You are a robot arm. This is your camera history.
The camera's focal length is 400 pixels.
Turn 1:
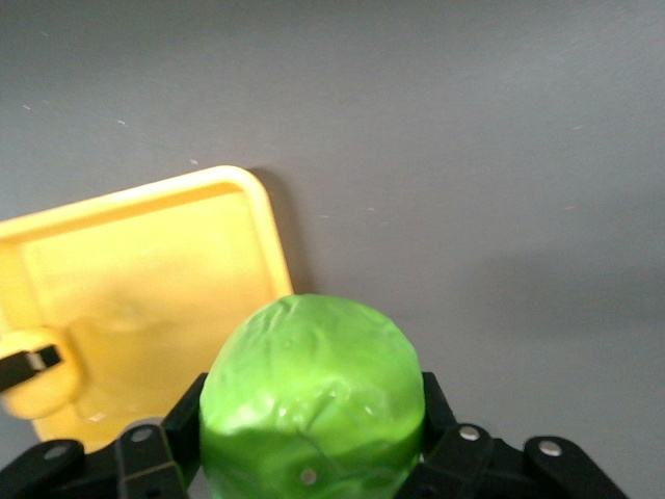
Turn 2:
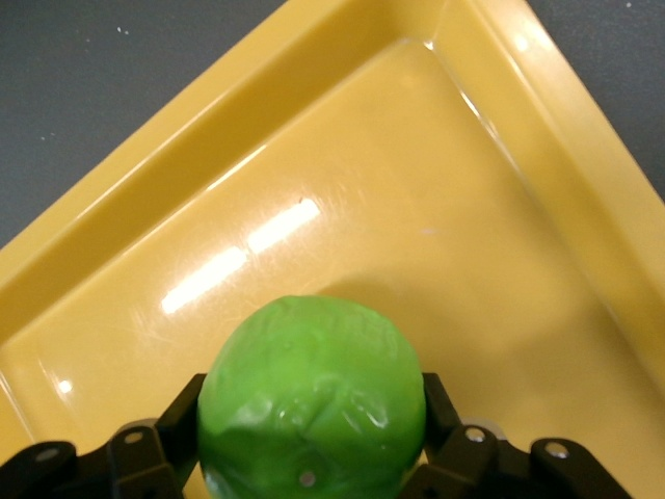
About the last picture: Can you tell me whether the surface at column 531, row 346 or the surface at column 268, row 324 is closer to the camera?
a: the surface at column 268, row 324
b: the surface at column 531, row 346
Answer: a
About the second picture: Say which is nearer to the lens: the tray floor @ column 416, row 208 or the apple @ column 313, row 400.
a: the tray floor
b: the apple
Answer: b
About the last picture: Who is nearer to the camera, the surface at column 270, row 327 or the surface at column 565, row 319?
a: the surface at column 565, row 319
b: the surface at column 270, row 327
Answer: b
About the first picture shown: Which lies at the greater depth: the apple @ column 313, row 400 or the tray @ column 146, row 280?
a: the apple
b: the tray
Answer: b
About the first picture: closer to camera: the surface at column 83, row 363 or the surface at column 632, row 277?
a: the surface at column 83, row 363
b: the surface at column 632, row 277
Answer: b
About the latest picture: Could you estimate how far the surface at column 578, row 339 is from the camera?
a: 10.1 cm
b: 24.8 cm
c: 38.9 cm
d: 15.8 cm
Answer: d
